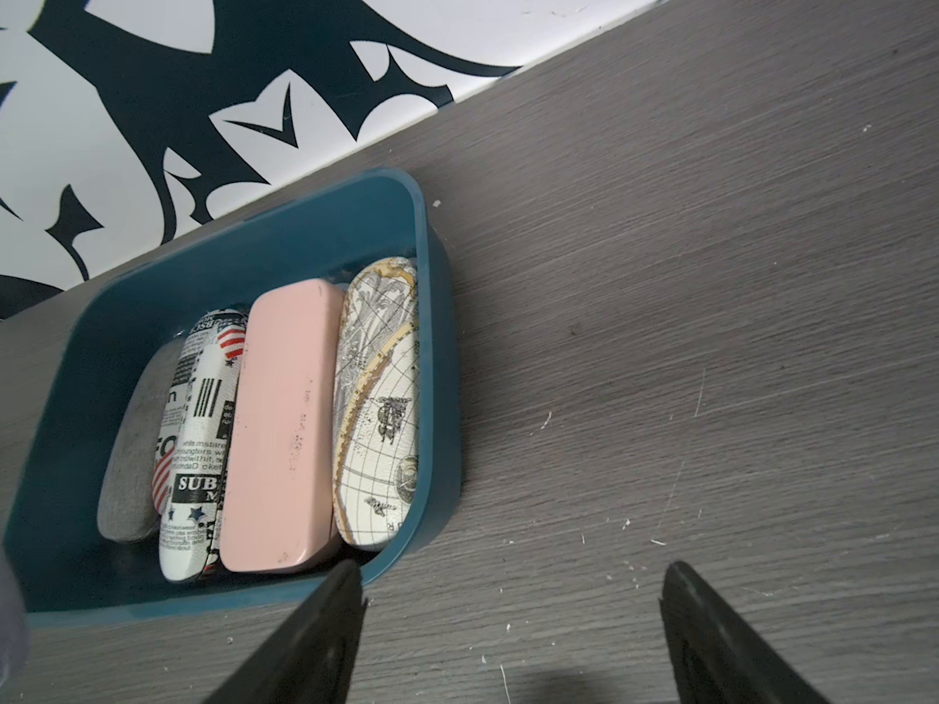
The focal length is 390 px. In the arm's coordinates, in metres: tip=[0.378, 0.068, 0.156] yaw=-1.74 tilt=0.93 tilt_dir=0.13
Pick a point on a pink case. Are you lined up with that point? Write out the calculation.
Pink case: at (279, 529)
Spot straight below the gripper: (613, 557)
Error right in the picture ≈ -0.167 m
Error up in the picture ≈ 0.012 m
Picture right, in the arm's axes = (cos(yaw), sin(yaw)) = (cos(-1.74), sin(-1.74)) = (-0.168, -0.986)
Picture up, in the arm's axes = (-sin(yaw), cos(yaw)) = (0.986, -0.168)
Move = error right × picture right + error up × picture up = -0.167 × (-0.168, -0.986) + 0.012 × (0.986, -0.168) = (0.040, 0.163) m
Goal = tip + move = (0.378, 0.068) + (0.040, 0.163) = (0.418, 0.231) m
Length of the move = √(0.040² + 0.163²) = 0.168 m
Lined up (within 0.02 m)? 0.168 ≥ 0.02, so no
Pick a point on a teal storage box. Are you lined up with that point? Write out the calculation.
Teal storage box: at (87, 580)
Spot straight below the gripper: (613, 557)
Error right in the picture ≈ -0.385 m
Error up in the picture ≈ -0.022 m
Picture right, in the arm's axes = (cos(yaw), sin(yaw)) = (cos(-1.74), sin(-1.74)) = (-0.168, -0.986)
Picture up, in the arm's axes = (-sin(yaw), cos(yaw)) = (0.986, -0.168)
Move = error right × picture right + error up × picture up = -0.385 × (-0.168, -0.986) + (-0.022) × (0.986, -0.168) = (0.043, 0.383) m
Goal = tip + move = (0.378, 0.068) + (0.043, 0.383) = (0.421, 0.451) m
Length of the move = √(0.043² + 0.383²) = 0.385 m
Lined up (within 0.02 m)? 0.385 ≥ 0.02, so no
